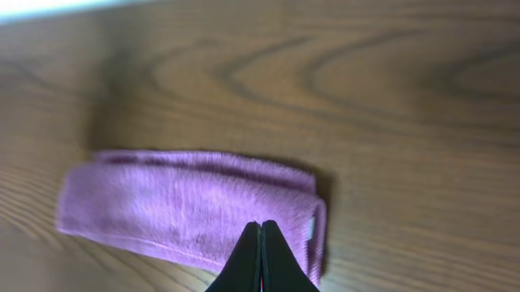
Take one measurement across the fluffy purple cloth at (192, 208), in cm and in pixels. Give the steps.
Actual size ≈ 11.3 cm
Endpoints: (185, 263), (201, 152)
Apparent size = √((201 - 185)² + (263 - 152)²) = 112 px
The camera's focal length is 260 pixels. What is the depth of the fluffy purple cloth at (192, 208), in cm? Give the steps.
Depth = focal length × actual size / apparent size = 260 × 11.3 / 112 = 26.2 cm
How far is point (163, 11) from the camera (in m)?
0.326
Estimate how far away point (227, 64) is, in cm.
28.1
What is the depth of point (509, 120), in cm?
18.5
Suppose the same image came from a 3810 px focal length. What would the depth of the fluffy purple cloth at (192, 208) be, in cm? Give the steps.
Depth = focal length × actual size / apparent size = 3810 × 11.3 / 112 = 384.4 cm
